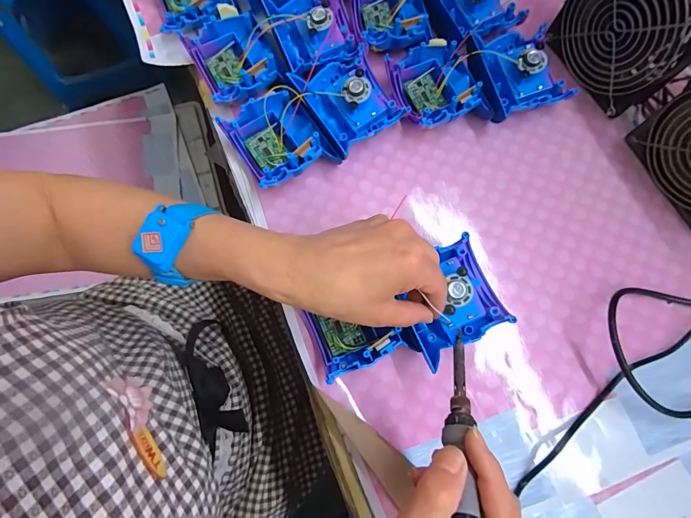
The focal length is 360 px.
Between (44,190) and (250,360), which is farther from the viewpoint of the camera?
(250,360)

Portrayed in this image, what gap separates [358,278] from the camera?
0.225 metres

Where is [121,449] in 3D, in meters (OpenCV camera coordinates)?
(-0.124, 0.106, 0.201)

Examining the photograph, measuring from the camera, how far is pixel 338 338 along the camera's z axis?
29.9 centimetres

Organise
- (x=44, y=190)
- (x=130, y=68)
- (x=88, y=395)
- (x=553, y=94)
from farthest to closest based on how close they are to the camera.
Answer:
1. (x=130, y=68)
2. (x=553, y=94)
3. (x=44, y=190)
4. (x=88, y=395)

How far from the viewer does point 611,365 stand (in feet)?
1.040

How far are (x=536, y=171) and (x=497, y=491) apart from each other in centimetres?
29.3

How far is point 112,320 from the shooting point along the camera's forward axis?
0.341 metres

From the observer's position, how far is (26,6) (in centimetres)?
106.5

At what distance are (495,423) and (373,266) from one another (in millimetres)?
189

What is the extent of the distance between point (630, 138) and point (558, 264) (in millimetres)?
157

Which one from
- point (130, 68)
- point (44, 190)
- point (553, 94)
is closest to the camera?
point (44, 190)

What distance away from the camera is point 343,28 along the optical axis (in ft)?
1.226

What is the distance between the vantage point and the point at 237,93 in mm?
344

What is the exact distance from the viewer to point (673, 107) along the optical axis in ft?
1.043

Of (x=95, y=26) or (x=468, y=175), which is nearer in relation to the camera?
(x=468, y=175)

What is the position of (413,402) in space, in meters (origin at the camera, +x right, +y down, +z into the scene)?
(0.057, 0.121, 0.307)

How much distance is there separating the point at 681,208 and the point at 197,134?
898 mm

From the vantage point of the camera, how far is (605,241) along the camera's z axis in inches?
13.51

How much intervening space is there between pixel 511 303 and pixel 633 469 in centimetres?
15.8

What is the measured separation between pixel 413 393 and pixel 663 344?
225mm

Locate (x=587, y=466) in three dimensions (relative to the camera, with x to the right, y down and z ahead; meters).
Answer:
(0.195, 0.167, 0.293)

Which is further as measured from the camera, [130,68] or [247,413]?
[130,68]
